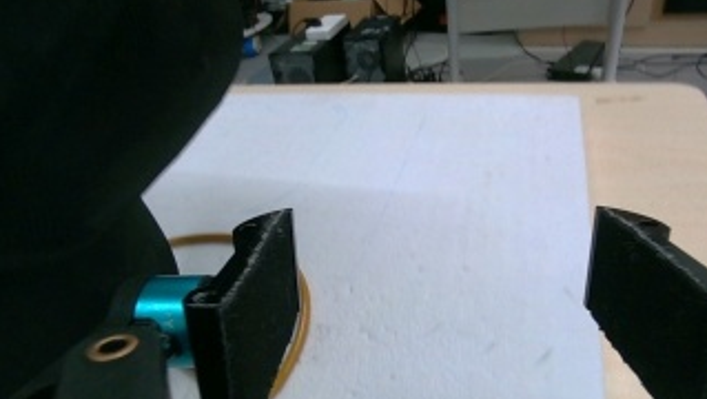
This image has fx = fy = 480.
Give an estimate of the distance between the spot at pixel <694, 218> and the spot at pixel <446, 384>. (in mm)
177 millimetres

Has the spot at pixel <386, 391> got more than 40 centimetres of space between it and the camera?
No

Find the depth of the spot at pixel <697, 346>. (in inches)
2.7 inches

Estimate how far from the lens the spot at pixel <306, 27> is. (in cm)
185.1 centimetres

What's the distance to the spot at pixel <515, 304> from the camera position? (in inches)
8.7 inches

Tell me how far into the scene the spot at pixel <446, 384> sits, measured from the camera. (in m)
0.193 metres

